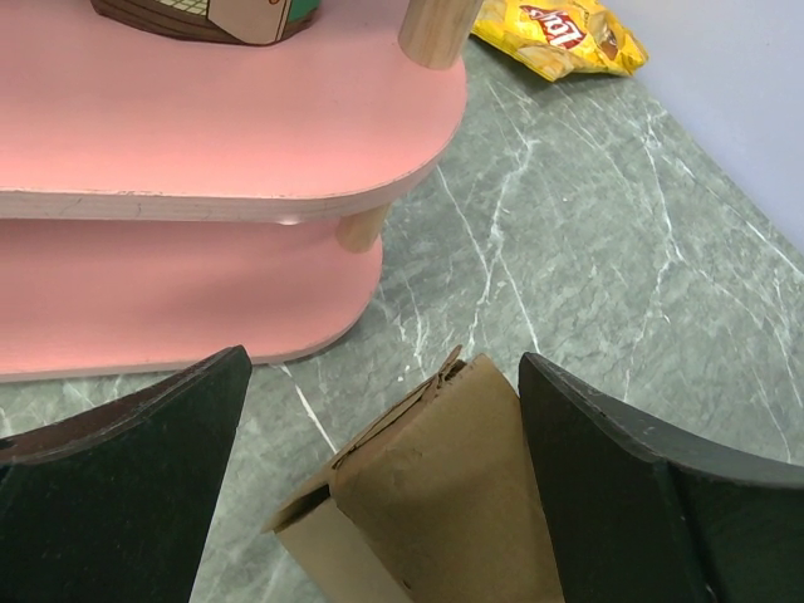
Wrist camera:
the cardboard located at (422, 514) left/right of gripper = right
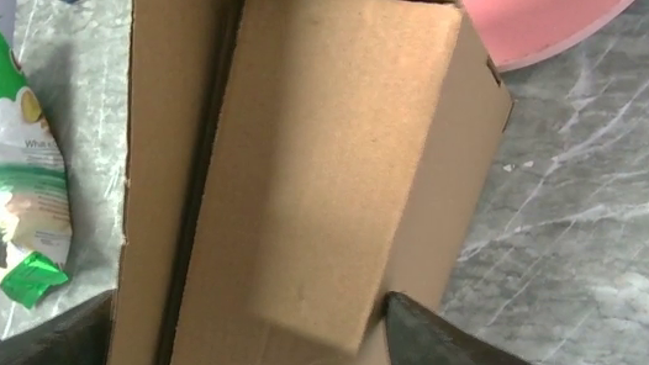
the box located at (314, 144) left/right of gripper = right
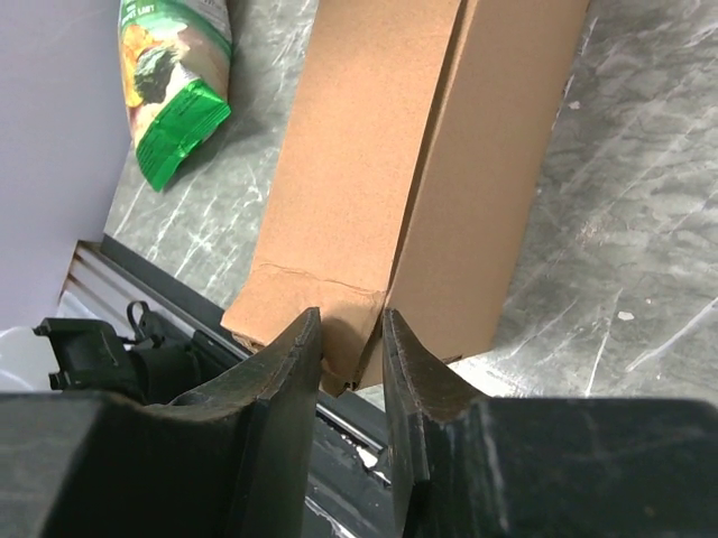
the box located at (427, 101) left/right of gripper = right
